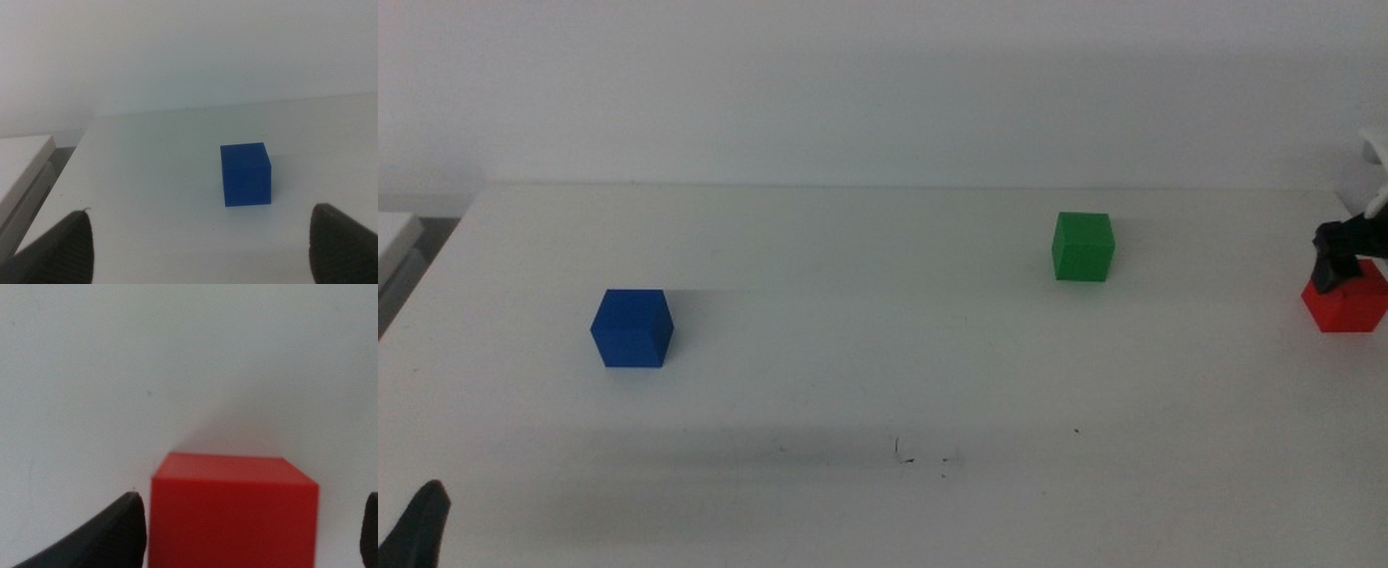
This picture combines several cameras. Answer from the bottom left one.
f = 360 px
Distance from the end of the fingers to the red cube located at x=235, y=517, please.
11 mm
